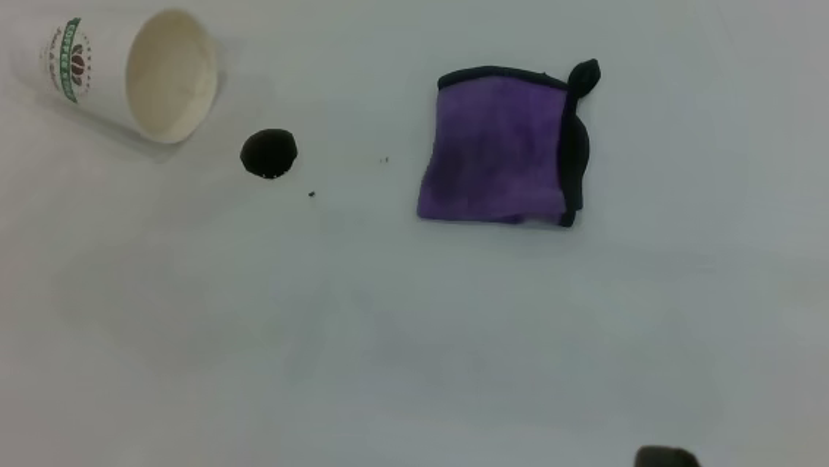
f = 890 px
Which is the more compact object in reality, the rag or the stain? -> the stain
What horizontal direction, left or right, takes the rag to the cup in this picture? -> left
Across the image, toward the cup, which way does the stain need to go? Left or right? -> left
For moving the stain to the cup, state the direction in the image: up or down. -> up
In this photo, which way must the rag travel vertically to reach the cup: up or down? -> up
